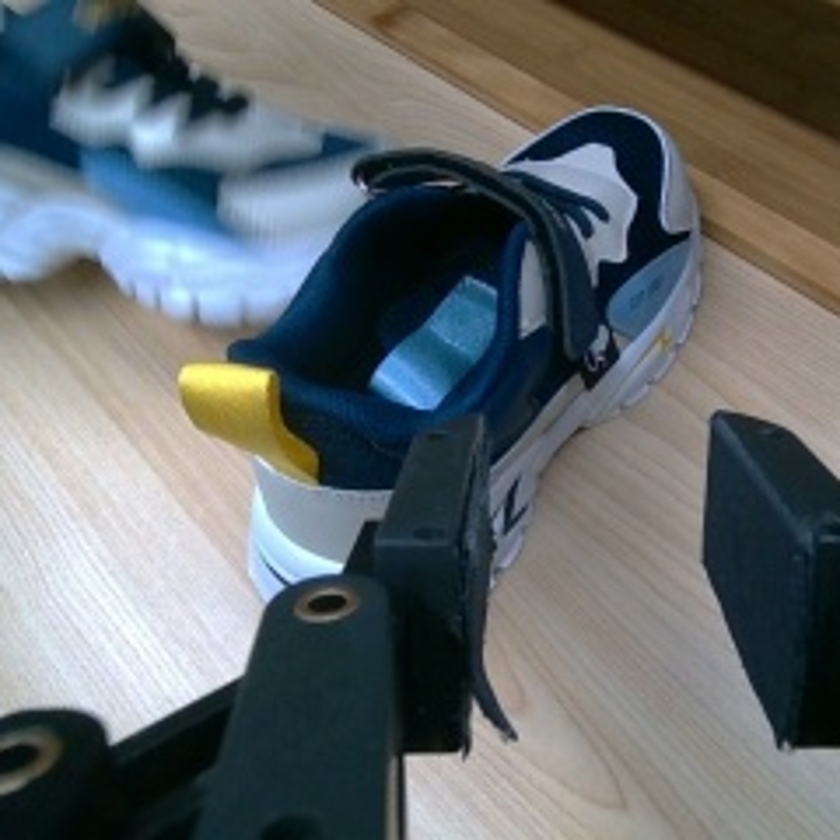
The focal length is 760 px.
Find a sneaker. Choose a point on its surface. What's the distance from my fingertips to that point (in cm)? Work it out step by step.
Where the fingertips would meet: at (597, 464), depth ~ 11.2 cm
Sneaker: at (470, 285), depth ~ 24.0 cm
Forward = object depth - fingertip depth = 24.0 - 11.2 = 12.8 cm
Right of the fingertips ~ -3.0 cm
Down from the fingertips ~ -4.9 cm
Distance = sqrt(forward**2 + right**2 + down**2) = sqrt(12.8**2 + (-3.0)**2 + (-4.9)**2) = 14.0 cm
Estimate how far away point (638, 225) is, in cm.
25.8
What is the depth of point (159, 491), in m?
0.275
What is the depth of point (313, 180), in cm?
27.1
